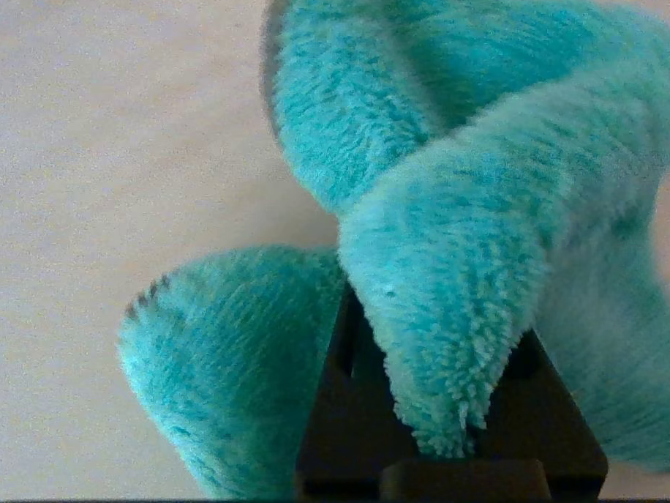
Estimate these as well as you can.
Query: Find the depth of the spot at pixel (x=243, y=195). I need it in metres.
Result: 0.137 m.
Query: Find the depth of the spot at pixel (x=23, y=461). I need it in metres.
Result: 0.103 m.
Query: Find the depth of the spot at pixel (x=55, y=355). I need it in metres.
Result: 0.113 m.
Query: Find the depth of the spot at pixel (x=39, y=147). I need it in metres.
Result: 0.137 m.
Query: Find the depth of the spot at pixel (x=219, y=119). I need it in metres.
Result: 0.148 m.
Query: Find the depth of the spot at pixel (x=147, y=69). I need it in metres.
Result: 0.154 m.
